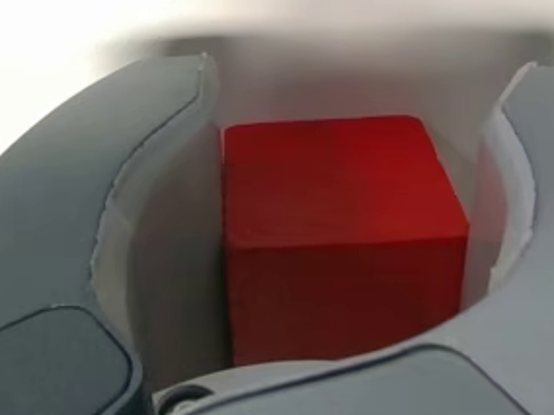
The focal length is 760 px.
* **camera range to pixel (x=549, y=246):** 7.5 centimeters
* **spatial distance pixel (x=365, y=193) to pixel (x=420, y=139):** 2.2 centimeters
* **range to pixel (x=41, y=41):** 14.0 centimeters
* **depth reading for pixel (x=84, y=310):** 7.6 centimeters
